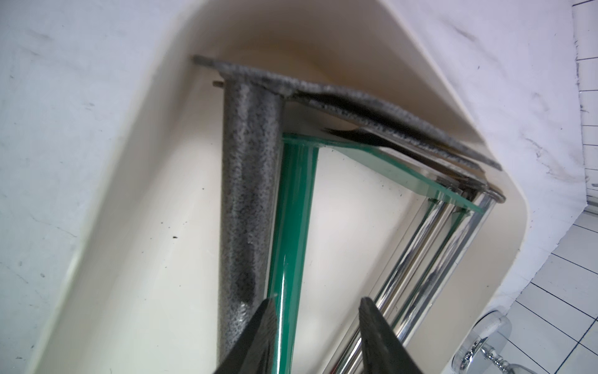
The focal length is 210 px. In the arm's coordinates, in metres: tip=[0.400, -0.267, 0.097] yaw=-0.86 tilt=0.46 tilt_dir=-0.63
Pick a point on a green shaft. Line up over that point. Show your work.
Green shaft: at (287, 274)
Spot straight below the gripper: (283, 257)
Error right in the image ≈ 0.002 m
Error up in the image ≈ -0.012 m
Image right, in the arm's axes = (cos(yaw), sin(yaw)) = (cos(-0.86), sin(-0.86)) = (0.652, -0.758)
Image up, in the arm's axes = (-sin(yaw), cos(yaw)) = (0.758, 0.652)
Move = error right * image right + error up * image up = 0.002 * (0.652, -0.758) + (-0.012) * (0.758, 0.652) = (-0.008, -0.009) m
Goal = tip + move = (0.400, -0.267) + (-0.008, -0.009) = (0.392, -0.276) m
Distance to move = sqrt((-0.008)^2 + (-0.009)^2) = 0.012 m
Lined up before the move (within 0.02 m)? 0.012 < 0.02, so yes
